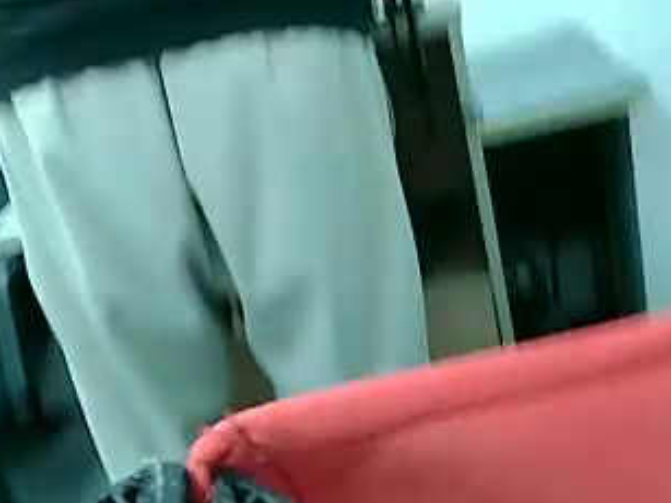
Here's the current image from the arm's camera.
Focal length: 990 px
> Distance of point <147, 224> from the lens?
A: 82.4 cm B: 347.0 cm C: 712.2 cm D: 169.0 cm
A
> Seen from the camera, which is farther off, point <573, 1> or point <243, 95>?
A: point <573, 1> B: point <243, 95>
A
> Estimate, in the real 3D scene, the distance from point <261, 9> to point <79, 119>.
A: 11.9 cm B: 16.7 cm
B
